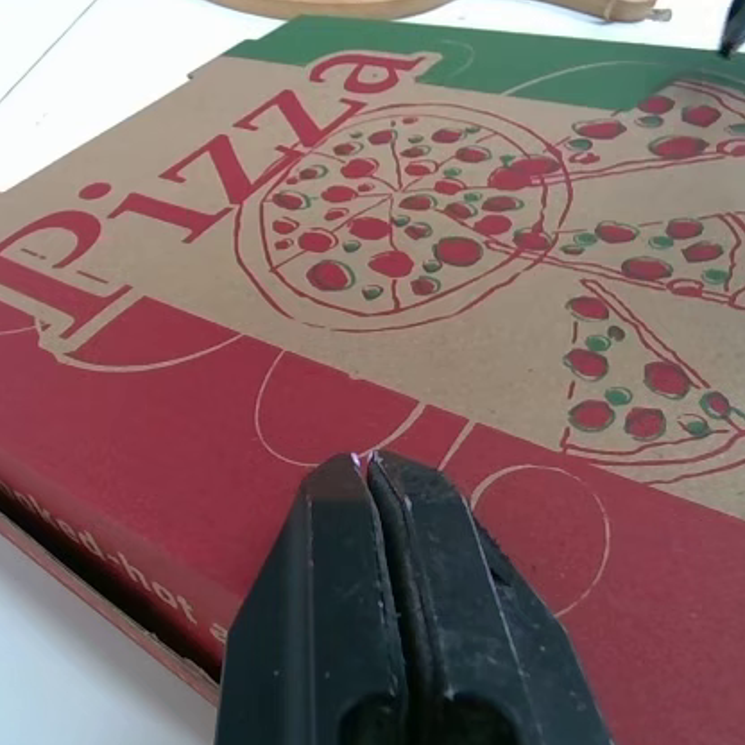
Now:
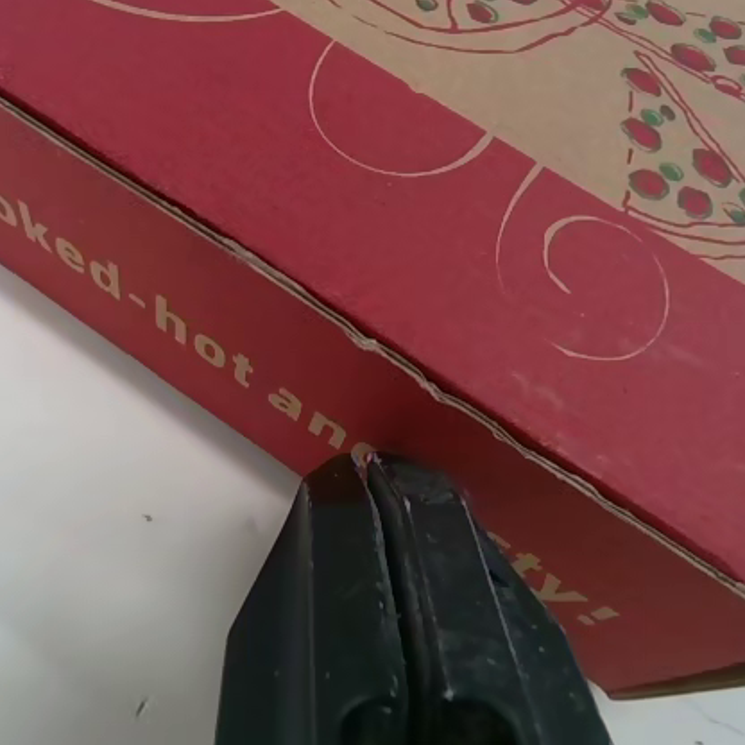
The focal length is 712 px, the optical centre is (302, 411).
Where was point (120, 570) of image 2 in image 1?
out of view
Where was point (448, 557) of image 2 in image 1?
on the gripper
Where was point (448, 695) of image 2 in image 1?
on the gripper
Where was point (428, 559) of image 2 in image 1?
on the gripper
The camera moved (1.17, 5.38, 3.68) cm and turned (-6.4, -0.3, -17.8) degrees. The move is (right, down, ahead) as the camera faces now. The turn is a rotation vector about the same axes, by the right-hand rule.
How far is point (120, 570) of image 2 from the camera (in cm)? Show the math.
Match in image 1: out of view, so can't triangulate
Depth ≈ 11.6 cm
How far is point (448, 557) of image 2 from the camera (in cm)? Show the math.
Match in image 1: it moves with the camera, so can't triangulate
Depth ≈ 7.1 cm
